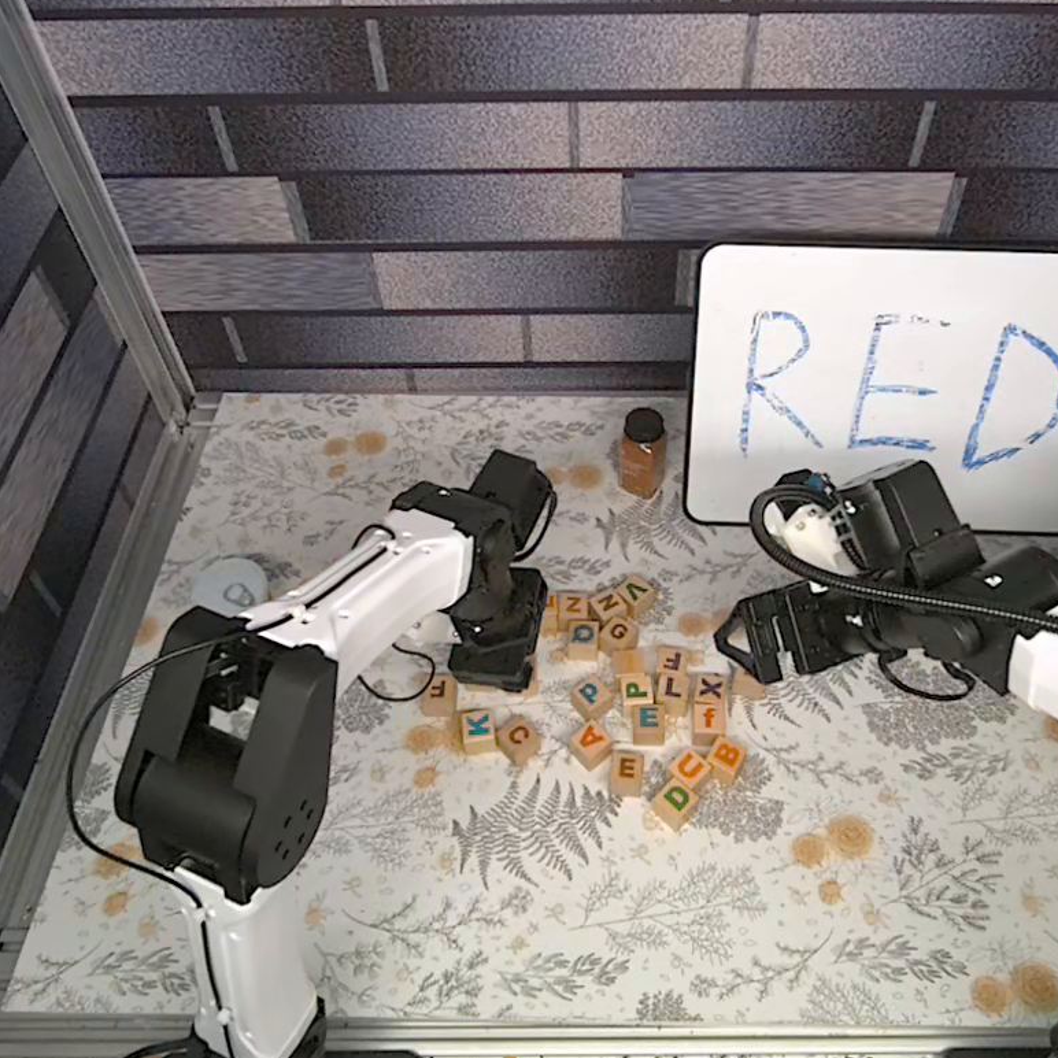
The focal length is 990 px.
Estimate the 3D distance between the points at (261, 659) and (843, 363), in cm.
64.0
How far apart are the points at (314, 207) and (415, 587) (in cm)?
59.5
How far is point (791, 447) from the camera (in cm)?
100.8
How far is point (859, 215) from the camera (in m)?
1.094
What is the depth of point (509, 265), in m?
1.136
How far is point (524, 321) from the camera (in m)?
1.193
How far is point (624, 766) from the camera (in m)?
0.903
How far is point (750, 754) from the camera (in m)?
0.940
